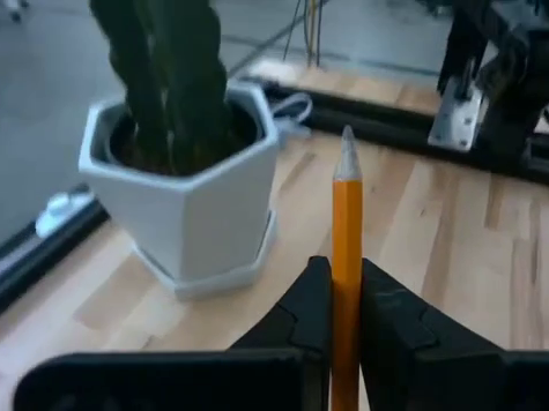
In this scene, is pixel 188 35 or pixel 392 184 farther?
pixel 392 184

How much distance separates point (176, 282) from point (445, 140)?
33.9cm

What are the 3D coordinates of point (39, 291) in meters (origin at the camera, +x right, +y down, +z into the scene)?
(-0.205, 0.076, 0.344)

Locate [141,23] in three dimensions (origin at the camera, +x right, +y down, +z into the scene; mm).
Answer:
(-69, -95, 202)

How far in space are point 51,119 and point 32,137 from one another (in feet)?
0.614

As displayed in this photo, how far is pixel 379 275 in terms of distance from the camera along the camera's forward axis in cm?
9.0

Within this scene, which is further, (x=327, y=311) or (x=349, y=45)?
(x=349, y=45)

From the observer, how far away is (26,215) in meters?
1.697

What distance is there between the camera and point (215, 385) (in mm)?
35

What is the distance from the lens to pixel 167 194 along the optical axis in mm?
230

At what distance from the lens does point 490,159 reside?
41.1cm

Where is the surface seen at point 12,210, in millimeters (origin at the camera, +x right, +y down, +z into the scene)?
(-1142, 23, 1729)

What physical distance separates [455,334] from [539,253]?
1.152 feet

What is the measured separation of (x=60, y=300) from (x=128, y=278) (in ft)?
0.184

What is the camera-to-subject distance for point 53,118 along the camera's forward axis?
7.473ft

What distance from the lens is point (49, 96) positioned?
248.2 cm

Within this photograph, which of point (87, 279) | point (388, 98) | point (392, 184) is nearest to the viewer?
point (87, 279)

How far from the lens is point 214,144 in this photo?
0.274 meters

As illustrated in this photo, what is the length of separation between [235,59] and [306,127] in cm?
248.8

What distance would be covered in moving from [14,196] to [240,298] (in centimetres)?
186.7

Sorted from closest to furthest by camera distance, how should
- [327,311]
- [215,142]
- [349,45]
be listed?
[327,311] → [215,142] → [349,45]

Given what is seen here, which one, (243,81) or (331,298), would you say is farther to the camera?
(243,81)

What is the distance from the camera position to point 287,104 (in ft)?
1.563
